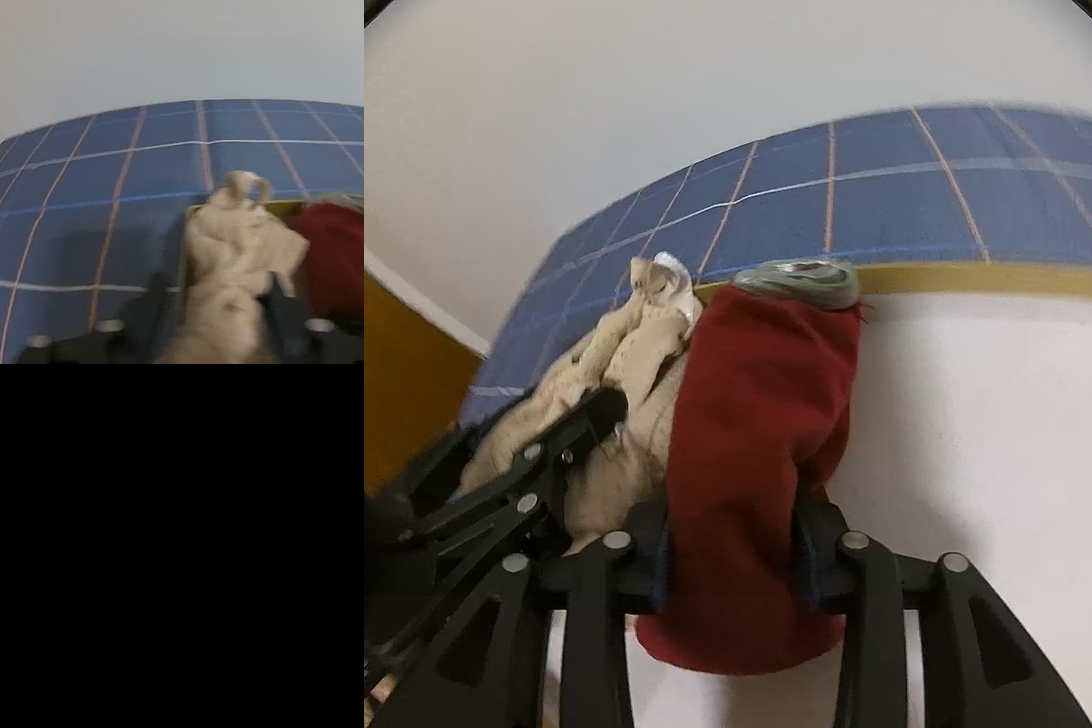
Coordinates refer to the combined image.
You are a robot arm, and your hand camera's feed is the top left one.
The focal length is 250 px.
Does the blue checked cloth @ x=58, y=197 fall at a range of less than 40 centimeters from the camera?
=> yes
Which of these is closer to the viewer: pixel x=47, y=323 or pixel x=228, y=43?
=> pixel x=47, y=323
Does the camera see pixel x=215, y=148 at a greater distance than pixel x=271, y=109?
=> no
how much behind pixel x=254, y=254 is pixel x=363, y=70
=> about 22.5 centimeters
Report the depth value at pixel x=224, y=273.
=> about 9.5 centimeters
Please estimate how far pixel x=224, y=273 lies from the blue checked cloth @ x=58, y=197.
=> about 20.0 centimeters
